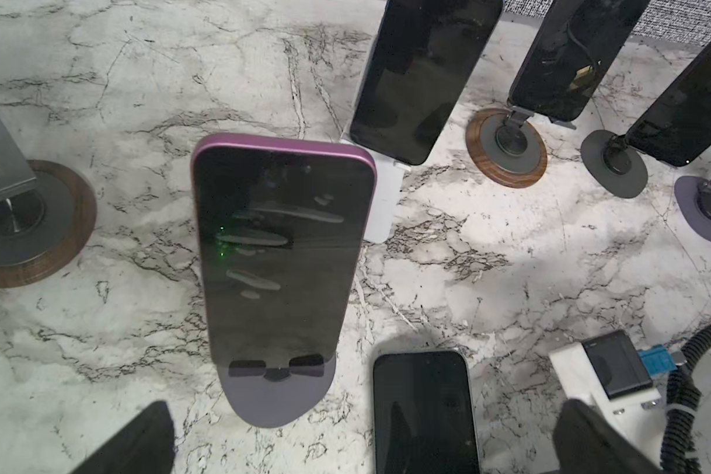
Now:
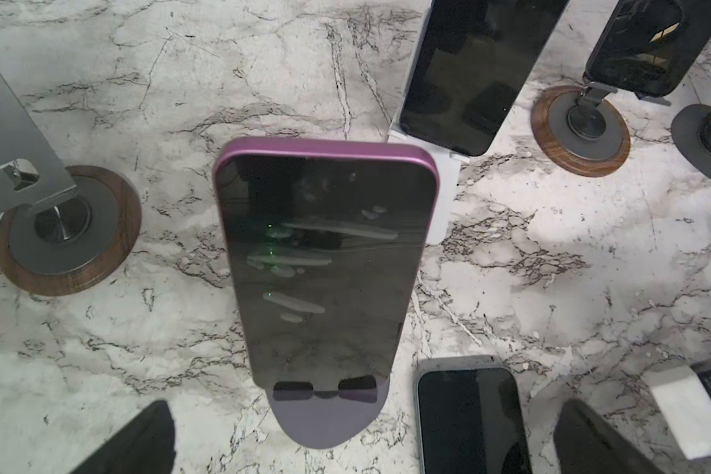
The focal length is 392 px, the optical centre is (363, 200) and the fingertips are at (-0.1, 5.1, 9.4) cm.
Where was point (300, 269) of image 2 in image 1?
[261, 249]
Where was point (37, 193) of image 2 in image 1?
out of view
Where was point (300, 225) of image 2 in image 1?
[262, 209]
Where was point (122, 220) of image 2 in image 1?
[76, 215]
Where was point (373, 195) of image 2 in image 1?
[324, 187]
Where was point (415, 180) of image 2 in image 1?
[353, 169]
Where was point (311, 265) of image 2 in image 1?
[270, 245]
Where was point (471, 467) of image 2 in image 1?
[419, 440]
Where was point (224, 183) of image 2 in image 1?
[200, 170]
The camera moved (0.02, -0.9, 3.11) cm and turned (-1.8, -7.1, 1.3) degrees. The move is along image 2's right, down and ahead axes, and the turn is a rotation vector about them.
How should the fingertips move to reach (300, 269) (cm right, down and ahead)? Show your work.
In image 1: (261, 249)
Lens distortion: small
Without the rotation = (261, 249) rotated by (1.8, 7.1, -1.3) degrees = (313, 237)
Shift in y = 237 - 269 = -32 px
Pixels from centre = 237 - 200 = 37 px
Depth = (focal length · move down - pixels from centre · move ahead) / shift = (392 · (-0.9) - 37 · 3.11) / (-32) = (-352.8 - 115.07) / (-32) = -467.87 / (-32) = 14.6 cm
Right of the camera ≈ -2.3 cm
Down from the camera ≈ 2.4 cm
From the fingertips = (right, down, depth) - fingertips = (-2.3, 2.4, 14.6) - (-0.1, 5.1, 9.4) = (-2.2, -2.7, 5.2) cm
Would closing now pinch that exact spot? no
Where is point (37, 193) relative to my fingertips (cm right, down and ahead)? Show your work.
In image 1: out of view, so can't triangulate
Depth ≈ 23.0 cm
Right of the camera ≈ -19.3 cm
Down from the camera ≈ -0.4 cm
From the fingertips = (right, down, depth) - fingertips = (-19.3, -0.4, 23.0) - (-0.1, 5.1, 9.4) = (-19.2, -5.5, 13.6) cm
Would closing now pinch that exact spot? no
